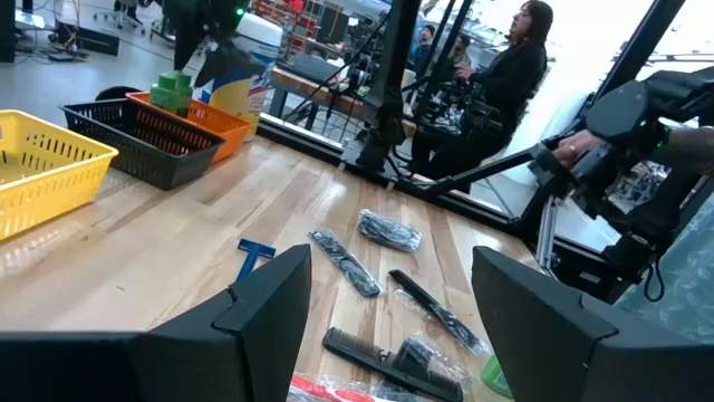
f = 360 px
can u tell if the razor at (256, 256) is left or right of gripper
Left.
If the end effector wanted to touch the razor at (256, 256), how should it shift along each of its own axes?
Left: 119 millimeters / down: 125 millimeters / forward: 242 millimeters.
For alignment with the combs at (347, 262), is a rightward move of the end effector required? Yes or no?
No.
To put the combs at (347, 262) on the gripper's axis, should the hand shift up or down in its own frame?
Down.
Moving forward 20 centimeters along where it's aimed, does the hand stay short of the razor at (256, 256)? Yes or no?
Yes.
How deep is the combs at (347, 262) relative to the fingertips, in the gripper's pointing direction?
292 millimeters.
